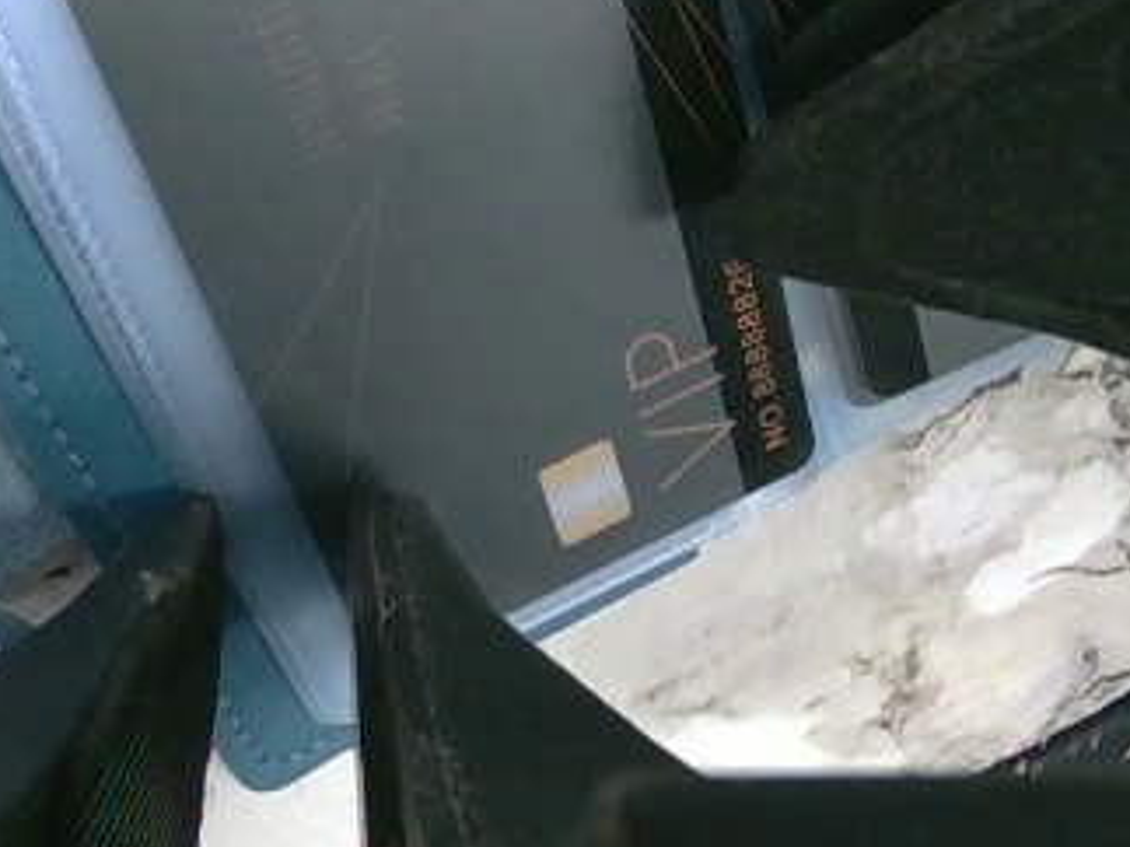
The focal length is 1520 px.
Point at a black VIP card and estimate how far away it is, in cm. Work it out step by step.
Position in the image: (393, 8)
Endpoints: (209, 301), (732, 73)
Size in pixels = √((732 - 209)² + (301 - 73)²) = 571 px
Real size ≈ 5.4 cm
Distance = focal length × real size / size in pixels = 1520 × 5.4 / 571 = 14.4 cm
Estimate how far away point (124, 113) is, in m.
0.13
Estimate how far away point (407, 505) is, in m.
0.14
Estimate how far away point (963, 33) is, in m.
0.12
